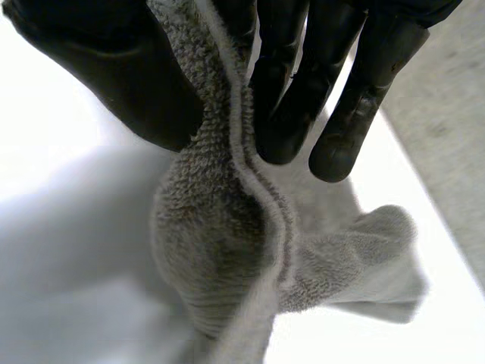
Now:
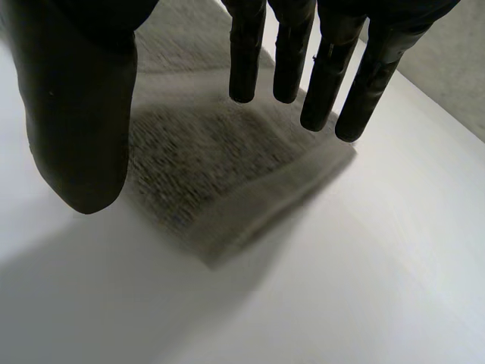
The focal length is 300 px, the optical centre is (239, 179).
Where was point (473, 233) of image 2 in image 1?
out of view
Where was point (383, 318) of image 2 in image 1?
out of view
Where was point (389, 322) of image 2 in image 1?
out of view
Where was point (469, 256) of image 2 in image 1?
out of view
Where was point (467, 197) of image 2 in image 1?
out of view
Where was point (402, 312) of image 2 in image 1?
out of view
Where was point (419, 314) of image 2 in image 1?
out of view
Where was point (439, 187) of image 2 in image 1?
out of view
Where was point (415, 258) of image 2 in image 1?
out of view
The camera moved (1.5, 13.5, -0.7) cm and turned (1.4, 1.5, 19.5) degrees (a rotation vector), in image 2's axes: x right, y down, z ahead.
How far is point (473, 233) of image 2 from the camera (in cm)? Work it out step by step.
Match in image 1: out of view, so can't triangulate
Depth by eye: about 27.5 cm
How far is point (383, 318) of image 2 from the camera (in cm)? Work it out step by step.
Match in image 1: out of view, so can't triangulate
Depth by eye: about 15.8 cm
